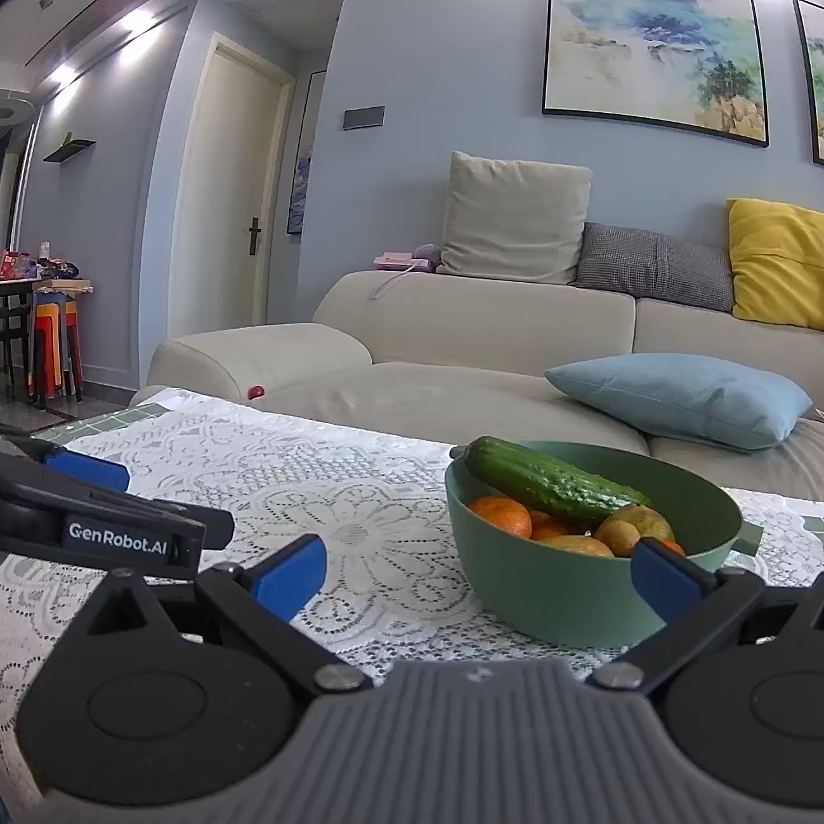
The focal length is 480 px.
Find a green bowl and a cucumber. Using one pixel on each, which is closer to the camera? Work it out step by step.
Green bowl: at (559, 596), depth ≈ 22.7 cm
Cucumber: at (535, 479), depth ≈ 31.6 cm
Depths: 22.7 < 31.6
Closer: green bowl
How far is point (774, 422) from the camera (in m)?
0.631
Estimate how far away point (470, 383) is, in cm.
98.3
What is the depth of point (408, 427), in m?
0.708
